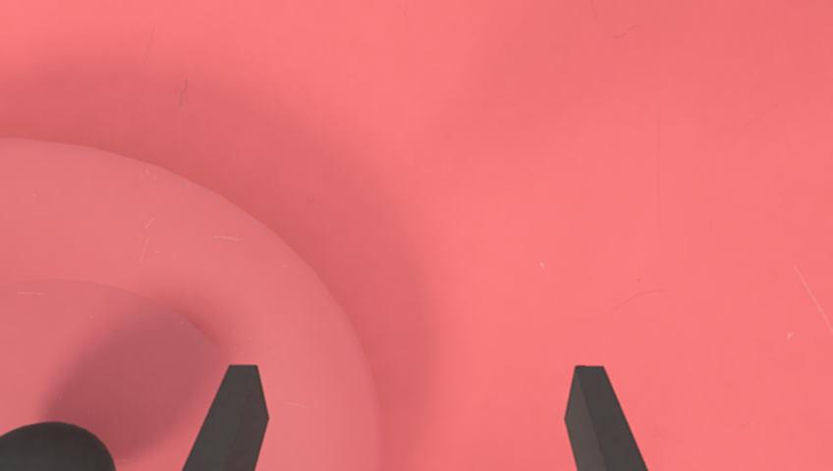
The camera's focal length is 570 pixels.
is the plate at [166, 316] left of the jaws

Yes

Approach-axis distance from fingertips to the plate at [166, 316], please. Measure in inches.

About 1.7 in

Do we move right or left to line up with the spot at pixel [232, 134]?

Left

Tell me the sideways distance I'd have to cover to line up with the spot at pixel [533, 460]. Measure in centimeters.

4.8 cm to the right

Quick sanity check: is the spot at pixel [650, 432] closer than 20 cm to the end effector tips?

Yes

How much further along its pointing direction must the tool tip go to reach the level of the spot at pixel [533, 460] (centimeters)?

About 4.7 cm

